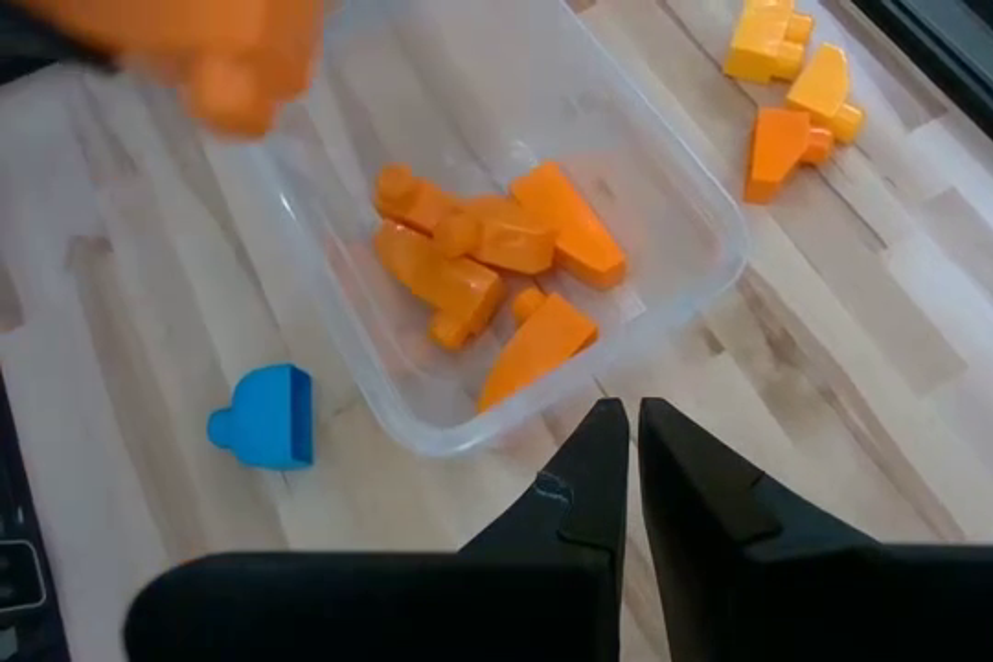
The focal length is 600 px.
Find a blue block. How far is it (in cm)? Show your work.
Pixel: (263, 429)
Edge pixels: (210, 417), (311, 417)
Size in pixels = 311 - 210 = 101 px
True size: about 6.1 cm
Depth = focal length * true size / size in pixels = 600 * 6.1 / 101 = 36.2 cm
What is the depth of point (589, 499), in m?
0.068
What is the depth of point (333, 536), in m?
0.378
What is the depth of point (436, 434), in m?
0.250
